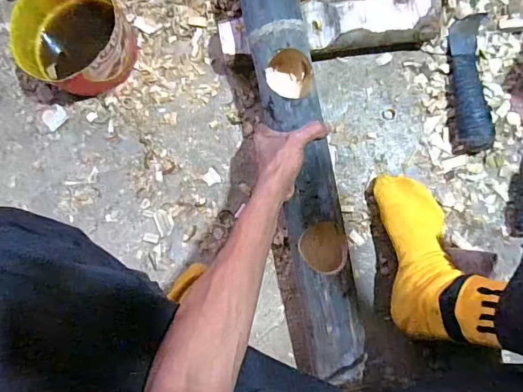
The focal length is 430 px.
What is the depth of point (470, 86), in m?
0.597
